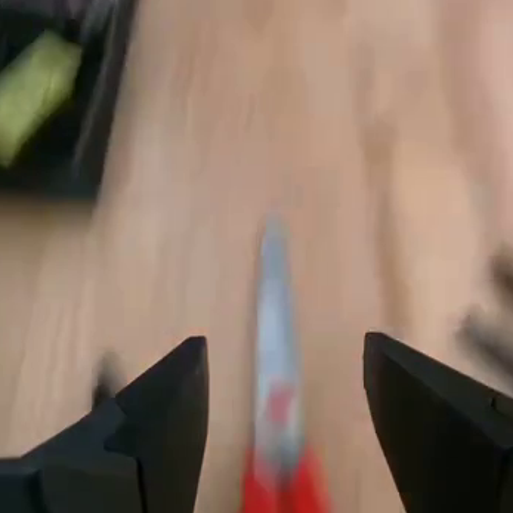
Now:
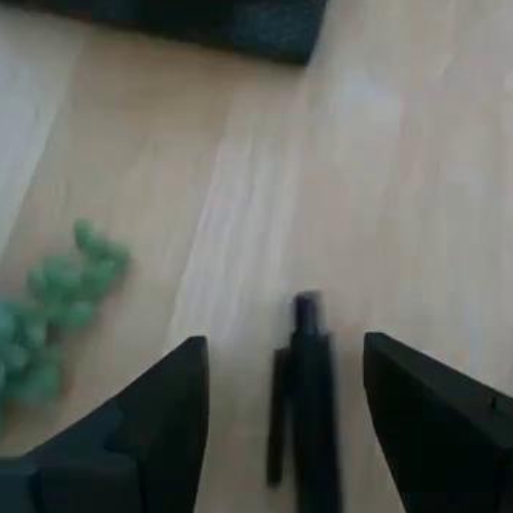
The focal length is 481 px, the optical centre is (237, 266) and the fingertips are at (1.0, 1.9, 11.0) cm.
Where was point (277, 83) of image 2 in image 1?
[75, 226]
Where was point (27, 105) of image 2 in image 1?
out of view
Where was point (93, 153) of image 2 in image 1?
out of view
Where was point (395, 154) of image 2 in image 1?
[159, 266]
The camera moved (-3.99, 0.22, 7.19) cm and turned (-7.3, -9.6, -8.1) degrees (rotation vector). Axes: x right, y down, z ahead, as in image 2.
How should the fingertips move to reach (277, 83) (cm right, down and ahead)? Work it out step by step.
Match in image 1: (75, 226)
Lens distortion: small
Corrected for the turn = (75, 226) rotated by (7.3, 9.6, 8.1) degrees = (169, 150)
Disparity in x = 169 - 277 = -108 px
Pixels from centre = 169 - 237 = -68 px
Depth = (focal length * move right - pixels from centre * move ahead) / disparity = (481 * (-3.99) - (-68) * 7.19) / (-108) = (-1919.19 - (-488.92)) / (-108) = -1430.27 / (-108) = 13.2 cm
Right of the camera = (x - centre x) * depth / focal length = (277 - 237) * 13.2 / 481 = 1.1 cm
Down from the camera = (y - centre y) * depth / focal length = (83 - 266) * 13.2 / 481 = -5.0 cm
Offset = (right, down, depth) - fingertips = (1.1, -5.0, 13.2) - (1.0, 1.9, 11.0) = (0.1, -6.9, 2.2) cm
Between the fingers? no
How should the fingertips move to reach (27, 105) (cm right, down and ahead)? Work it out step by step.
Match in image 1: out of view, so can't triangulate
Estimated depth ≈ 13.5 cm
Right of the camera = (x - centre x) * depth / focal length = (27 - 237) * 13.5 / 481 = -5.9 cm
Down from the camera = (y - centre y) * depth / focal length = (105 - 266) * 13.5 / 481 = -4.5 cm
Offset = (right, down, depth) - fingertips = (-5.9, -4.5, 13.5) - (1.0, 1.9, 11.0) = (-6.9, -6.4, 2.5) cm
Between the fingers? no
